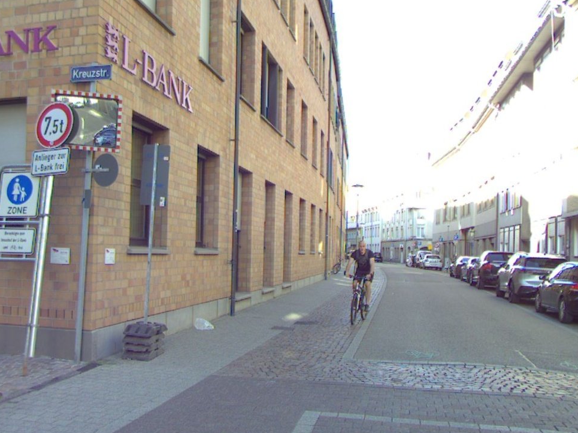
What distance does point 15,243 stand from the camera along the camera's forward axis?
22.8ft

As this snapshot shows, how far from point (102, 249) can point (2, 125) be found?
2.36 m

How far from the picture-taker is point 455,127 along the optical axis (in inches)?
2659

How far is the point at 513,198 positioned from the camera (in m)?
37.8

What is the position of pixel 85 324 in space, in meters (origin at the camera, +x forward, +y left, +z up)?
(7.59, 2.73, -1.40)

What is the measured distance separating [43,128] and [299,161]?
17408mm

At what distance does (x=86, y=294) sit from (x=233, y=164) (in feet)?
22.3

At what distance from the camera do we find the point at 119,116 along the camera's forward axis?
8.50 meters

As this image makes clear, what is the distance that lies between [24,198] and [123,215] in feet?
5.97

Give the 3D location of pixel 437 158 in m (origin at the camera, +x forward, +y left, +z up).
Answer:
(73.61, -17.21, 6.60)

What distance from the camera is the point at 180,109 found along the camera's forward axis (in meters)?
11.2

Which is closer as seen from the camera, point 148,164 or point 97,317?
point 97,317

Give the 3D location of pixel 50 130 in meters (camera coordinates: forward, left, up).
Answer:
(7.15, 3.01, 1.05)

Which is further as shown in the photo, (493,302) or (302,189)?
(302,189)

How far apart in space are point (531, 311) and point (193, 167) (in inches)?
376

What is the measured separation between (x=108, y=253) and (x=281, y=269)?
14.1 m

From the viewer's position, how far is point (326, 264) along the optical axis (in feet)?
121

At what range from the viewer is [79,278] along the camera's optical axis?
7.55 meters

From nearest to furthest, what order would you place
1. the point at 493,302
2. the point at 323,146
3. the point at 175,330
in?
the point at 175,330, the point at 493,302, the point at 323,146

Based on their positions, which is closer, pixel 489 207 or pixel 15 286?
pixel 15 286

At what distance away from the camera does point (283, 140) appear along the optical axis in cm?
2088

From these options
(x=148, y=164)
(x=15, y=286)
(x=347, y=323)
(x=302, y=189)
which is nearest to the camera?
(x=15, y=286)

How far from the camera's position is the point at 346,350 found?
355 inches
